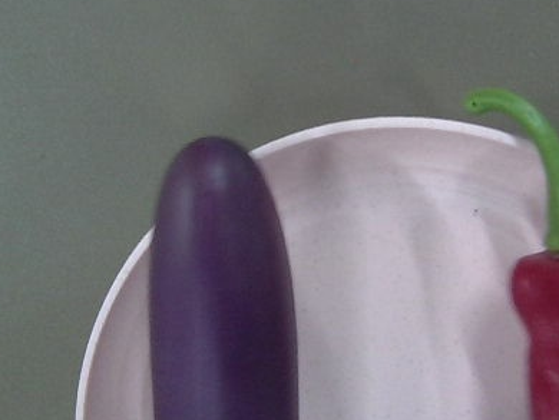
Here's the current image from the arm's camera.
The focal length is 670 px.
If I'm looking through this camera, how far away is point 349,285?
21.8 cm.
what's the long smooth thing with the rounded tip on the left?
It's an eggplant.
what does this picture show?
It shows an eggplant and a red chili with a light pink plate on a grey-green surface.
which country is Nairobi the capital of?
Nairobi is the capital of Kenya.
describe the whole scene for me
A pale pink round plate sits on a plain grey-green surface. A dark purple eggplant lies over its left side, and a red chili with a curved green stem is at the right edge, partly cut off.
